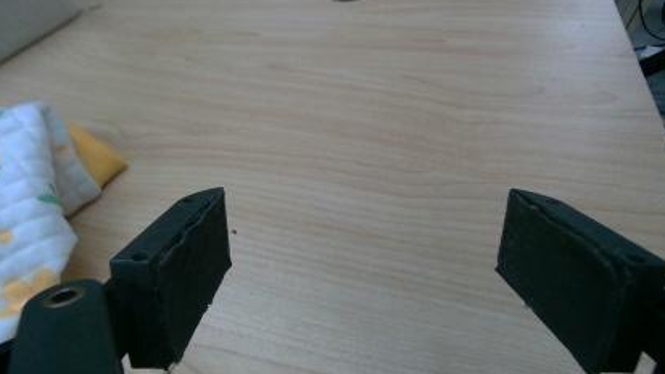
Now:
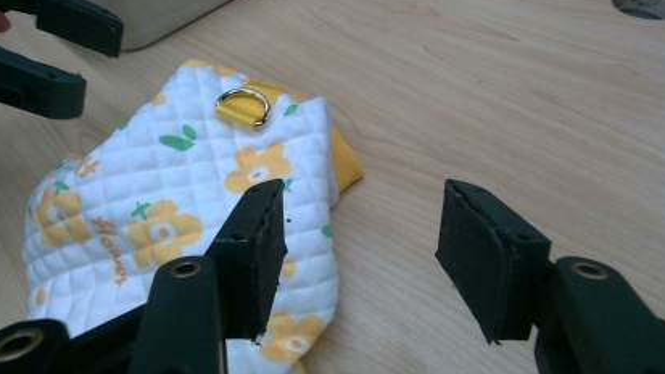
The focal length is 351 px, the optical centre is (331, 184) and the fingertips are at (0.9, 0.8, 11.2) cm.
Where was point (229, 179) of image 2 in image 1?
out of view
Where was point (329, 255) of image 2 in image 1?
[52, 217]
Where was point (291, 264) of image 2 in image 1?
[8, 232]
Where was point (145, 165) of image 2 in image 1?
out of view
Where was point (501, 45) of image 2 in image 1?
[247, 41]
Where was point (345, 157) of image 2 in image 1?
[97, 151]
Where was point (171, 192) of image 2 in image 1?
out of view
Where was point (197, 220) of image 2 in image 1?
out of view
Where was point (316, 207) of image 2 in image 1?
[28, 181]
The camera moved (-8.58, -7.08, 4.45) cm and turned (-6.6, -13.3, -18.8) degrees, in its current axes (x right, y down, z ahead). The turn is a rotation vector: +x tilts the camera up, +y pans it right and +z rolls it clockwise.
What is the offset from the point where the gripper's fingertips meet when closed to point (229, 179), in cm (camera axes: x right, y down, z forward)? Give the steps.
In image 1: out of view, so can't triangulate
Estimated depth ~ 14.7 cm
Right of the camera = (x - centre x) * depth / focal length = (229 - 331) * 14.7 / 351 = -4.3 cm
Down from the camera = (y - centre y) * depth / focal length = (179 - 184) * 14.7 / 351 = -0.2 cm
Offset = (right, down, depth) - fingertips = (-4.3, -0.2, 14.7) - (0.9, 0.8, 11.2) = (-5.2, -1.0, 3.5) cm
Would closing now pinch that exact spot? no
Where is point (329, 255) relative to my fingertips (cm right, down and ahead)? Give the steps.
In image 1: (52, 217)
Lens distortion: small
With the camera's turn undone = (52, 217) rotated by (6.6, 13.3, 18.8) degrees = (173, 107)
Disparity in x = 173 - 329 = -156 px
Pixels from centre = 173 - 331 = -158 px
Depth = (focal length * move right - pixels from centre * move ahead) / disparity = (351 * (-8.58) - (-158) * 4.45) / (-156) = (-3011.58 - (-703.1)) / (-156) = -2308.48 / (-156) = 14.8 cm
Right of the camera = (x - centre x) * depth / focal length = (329 - 331) * 14.8 / 351 = -0.1 cm
Down from the camera = (y - centre y) * depth / focal length = (255 - 184) * 14.8 / 351 = 3.0 cm
Offset = (right, down, depth) - fingertips = (-0.1, 3.0, 14.8) - (0.9, 0.8, 11.2) = (-1.0, 2.2, 3.6) cm
Would closing now pinch that exact spot? no
